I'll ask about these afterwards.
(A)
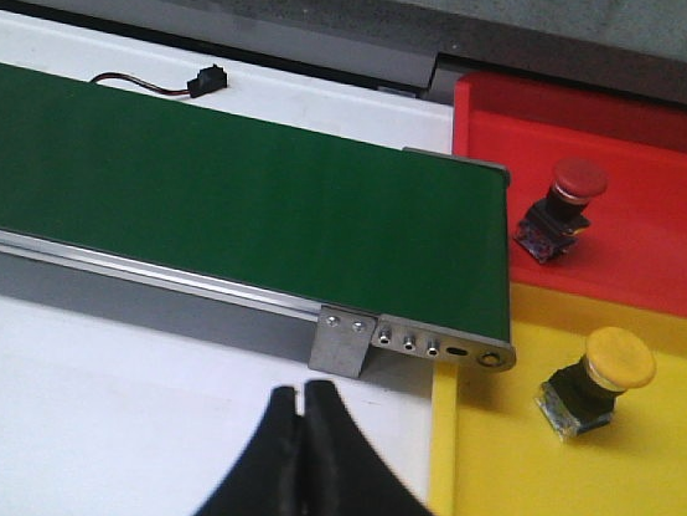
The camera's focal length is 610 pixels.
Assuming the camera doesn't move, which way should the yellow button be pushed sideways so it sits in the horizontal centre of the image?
left
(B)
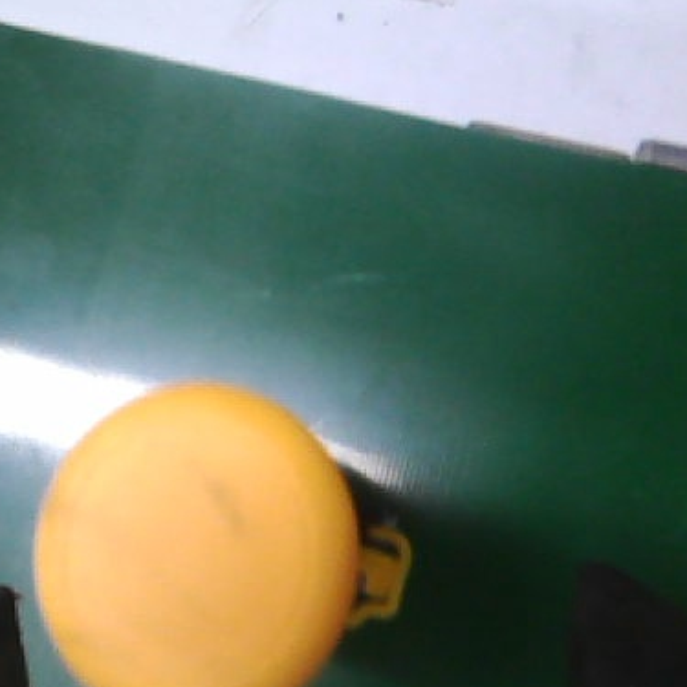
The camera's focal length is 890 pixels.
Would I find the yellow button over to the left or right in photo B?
left
